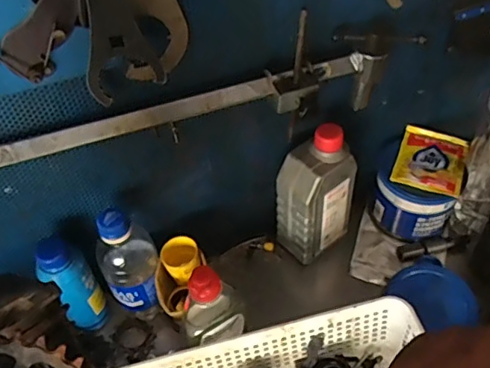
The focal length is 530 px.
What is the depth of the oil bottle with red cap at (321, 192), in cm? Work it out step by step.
Endpoints: (327, 122), (304, 264)
Actual size ≈ 16.8 cm
Apparent size = sqrt((327 - 304)^2 + (264 - 122)^2) = 144 px
Depth = focal length * actual size / apparent size = 530 * 16.8 / 144 = 61.8 cm
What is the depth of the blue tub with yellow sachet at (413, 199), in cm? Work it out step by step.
Endpoints: (432, 131), (402, 241)
Actual size ≈ 14.6 cm
Apparent size = sqrt((432 - 402)^2 + (241 - 131)^2) = 114 px
Depth = focal length * actual size / apparent size = 530 * 14.6 / 114 = 67.9 cm
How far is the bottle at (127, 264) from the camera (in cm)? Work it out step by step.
Endpoints: (127, 215), (127, 310)
Actual size ≈ 10.4 cm
Apparent size = 310 - 215 = 95 px
Depth = focal length * actual size / apparent size = 530 * 10.4 / 95 = 58.0 cm
